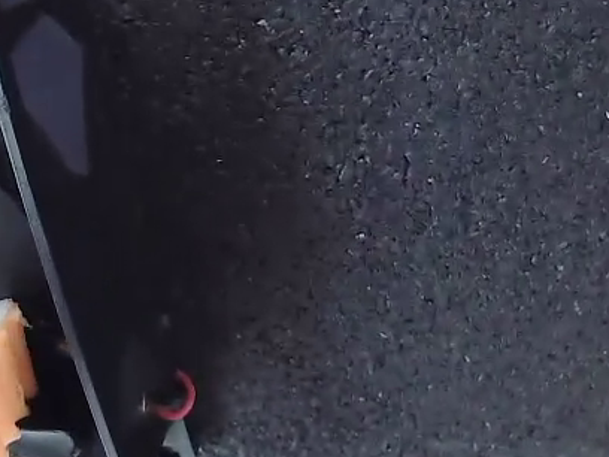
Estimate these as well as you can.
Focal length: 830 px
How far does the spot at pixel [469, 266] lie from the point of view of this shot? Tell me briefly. It's about 4.9 inches away.
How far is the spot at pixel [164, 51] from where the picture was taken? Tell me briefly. Approximately 4.5 inches.
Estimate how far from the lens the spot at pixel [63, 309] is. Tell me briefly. It's 3.5 inches away.
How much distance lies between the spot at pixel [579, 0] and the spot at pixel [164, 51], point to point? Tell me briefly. That's roughly 2.3 inches.
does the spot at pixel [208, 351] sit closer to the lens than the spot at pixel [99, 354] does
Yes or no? No
